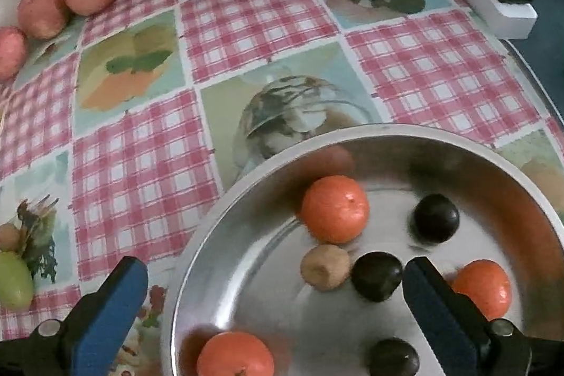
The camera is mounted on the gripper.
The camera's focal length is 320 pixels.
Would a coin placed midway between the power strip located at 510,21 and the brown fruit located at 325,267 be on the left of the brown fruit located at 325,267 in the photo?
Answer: No.
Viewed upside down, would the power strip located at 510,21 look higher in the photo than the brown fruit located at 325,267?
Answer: No.
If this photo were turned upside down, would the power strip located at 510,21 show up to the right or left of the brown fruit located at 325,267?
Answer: Left.
